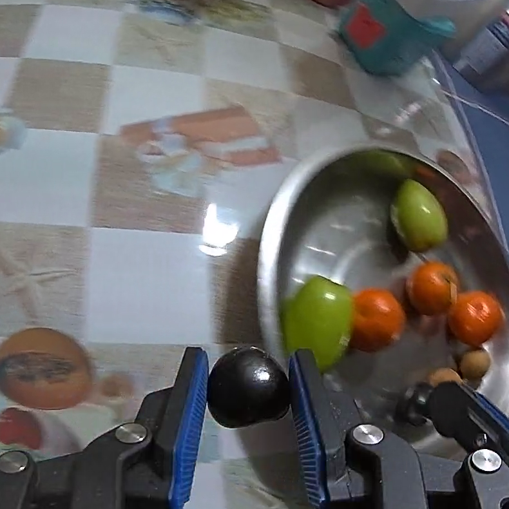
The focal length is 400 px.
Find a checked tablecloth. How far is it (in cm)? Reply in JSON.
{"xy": [31, 162], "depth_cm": 19.9}
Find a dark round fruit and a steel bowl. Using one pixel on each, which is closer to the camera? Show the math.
Dark round fruit: at (249, 395), depth ≈ 10.9 cm
Steel bowl: at (270, 265), depth ≈ 19.3 cm
Compare the depths: 10.9 < 19.3
Closer to the camera: dark round fruit
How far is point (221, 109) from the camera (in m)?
0.257
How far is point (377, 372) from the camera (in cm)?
23.2
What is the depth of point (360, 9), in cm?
31.0
